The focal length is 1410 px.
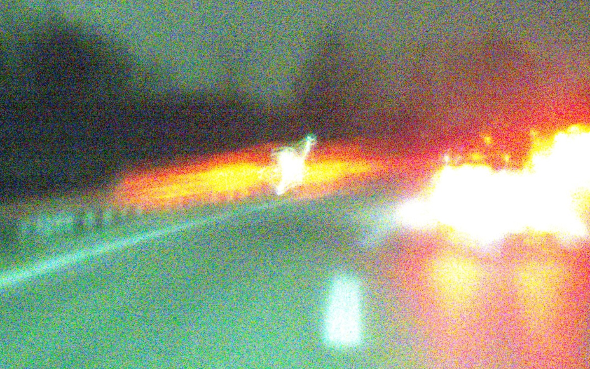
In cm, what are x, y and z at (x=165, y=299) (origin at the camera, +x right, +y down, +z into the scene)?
(-136, 121, 1489)

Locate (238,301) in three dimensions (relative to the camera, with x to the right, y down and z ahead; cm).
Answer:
(-58, 120, 1456)

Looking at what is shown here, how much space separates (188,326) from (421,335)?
2.06 m

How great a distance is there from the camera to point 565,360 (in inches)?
442

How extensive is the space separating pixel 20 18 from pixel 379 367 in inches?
1787

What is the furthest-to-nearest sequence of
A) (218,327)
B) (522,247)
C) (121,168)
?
(121,168), (522,247), (218,327)

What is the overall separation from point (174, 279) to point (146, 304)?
2.93m

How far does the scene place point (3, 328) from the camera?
12.2 metres

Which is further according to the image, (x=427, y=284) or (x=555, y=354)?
(x=427, y=284)

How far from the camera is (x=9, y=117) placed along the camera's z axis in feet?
123

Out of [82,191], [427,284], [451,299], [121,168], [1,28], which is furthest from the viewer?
[1,28]

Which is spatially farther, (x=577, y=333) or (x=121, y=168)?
(x=121, y=168)

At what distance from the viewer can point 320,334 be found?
12385 millimetres

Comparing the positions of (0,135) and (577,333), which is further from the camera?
(0,135)

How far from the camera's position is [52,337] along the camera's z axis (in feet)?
38.3

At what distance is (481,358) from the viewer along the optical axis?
1114 cm

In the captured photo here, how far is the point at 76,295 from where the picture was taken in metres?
14.9

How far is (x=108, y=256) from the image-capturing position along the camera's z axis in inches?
797

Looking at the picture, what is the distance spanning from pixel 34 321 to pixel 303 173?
3461cm

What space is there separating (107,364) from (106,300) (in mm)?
4503

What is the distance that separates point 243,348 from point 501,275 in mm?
9416

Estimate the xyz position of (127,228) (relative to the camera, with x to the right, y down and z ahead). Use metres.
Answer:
(-3.16, 0.82, 26.60)

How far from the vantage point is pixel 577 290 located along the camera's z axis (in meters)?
16.7
